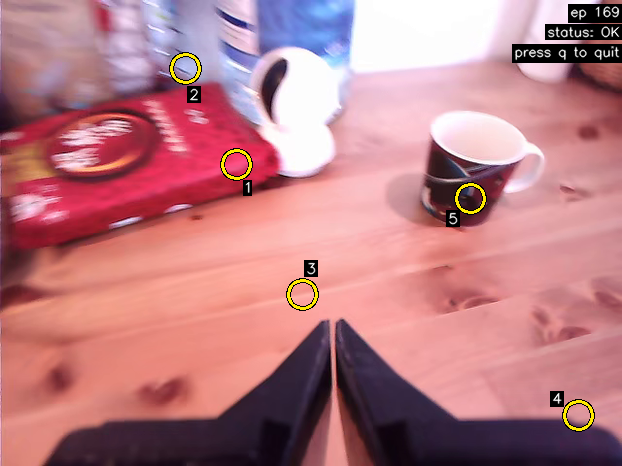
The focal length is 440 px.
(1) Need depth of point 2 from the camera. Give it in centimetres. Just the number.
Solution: 54.4
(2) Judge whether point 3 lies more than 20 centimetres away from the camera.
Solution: yes
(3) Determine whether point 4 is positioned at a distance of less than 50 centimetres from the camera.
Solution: yes
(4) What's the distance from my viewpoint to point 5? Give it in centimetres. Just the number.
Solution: 39.0
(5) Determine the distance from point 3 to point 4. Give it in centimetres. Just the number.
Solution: 20.9
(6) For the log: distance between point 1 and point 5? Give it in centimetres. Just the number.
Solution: 21.3
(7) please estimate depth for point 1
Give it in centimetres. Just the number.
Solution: 40.2
